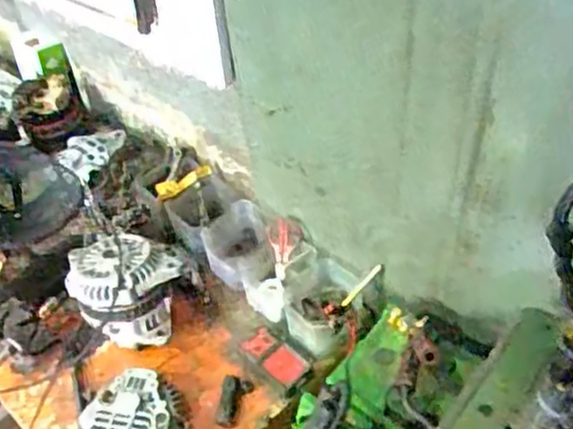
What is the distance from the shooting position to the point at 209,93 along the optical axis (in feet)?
3.495

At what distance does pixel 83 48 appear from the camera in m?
1.262

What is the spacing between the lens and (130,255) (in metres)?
1.035

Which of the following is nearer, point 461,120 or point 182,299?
point 461,120

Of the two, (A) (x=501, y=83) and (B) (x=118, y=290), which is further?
(B) (x=118, y=290)

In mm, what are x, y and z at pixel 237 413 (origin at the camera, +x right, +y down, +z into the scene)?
(-70, 284, 1001)

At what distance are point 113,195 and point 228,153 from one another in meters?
0.201

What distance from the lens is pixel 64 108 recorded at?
4.105 ft

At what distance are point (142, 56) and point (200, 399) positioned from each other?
20.99 inches

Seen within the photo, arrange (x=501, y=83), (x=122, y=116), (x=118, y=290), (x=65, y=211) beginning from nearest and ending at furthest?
(x=501, y=83)
(x=118, y=290)
(x=65, y=211)
(x=122, y=116)

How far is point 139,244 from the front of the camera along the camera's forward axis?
1057mm

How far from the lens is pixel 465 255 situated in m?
0.850

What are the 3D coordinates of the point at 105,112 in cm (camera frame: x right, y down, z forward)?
(-35.4, -20.0, 133.7)

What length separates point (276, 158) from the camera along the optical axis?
3.361 feet

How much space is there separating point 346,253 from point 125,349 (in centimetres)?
37.1

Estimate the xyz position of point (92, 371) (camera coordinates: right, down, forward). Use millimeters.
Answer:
(-298, 241, 1067)

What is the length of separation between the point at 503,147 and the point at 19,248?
29.80 inches

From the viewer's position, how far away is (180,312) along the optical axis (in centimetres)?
111.7

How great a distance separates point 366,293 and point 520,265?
0.924ft

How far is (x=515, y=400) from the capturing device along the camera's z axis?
667 millimetres

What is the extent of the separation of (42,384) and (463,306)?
62.0 centimetres

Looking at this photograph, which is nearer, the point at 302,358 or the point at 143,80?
the point at 302,358

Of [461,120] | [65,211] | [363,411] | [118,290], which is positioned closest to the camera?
[461,120]
